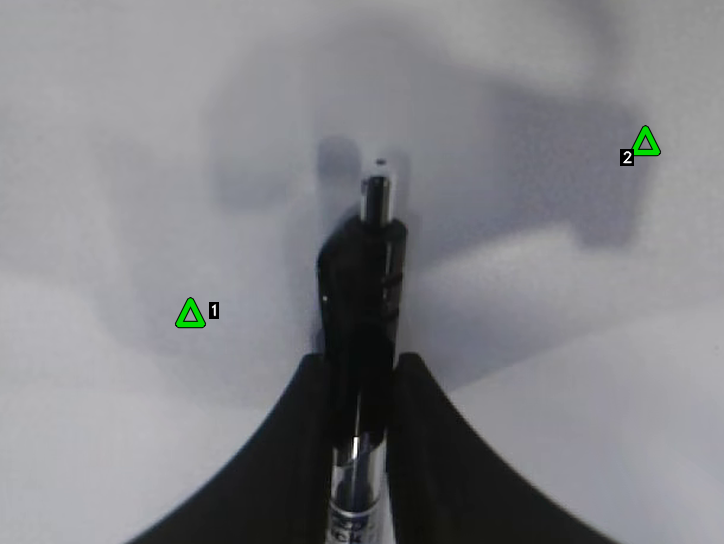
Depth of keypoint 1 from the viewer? Approximately 4.6 inches
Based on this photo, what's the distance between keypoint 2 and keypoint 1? Approximately 3.5 inches
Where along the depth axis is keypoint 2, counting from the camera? Approximately 4.0 inches
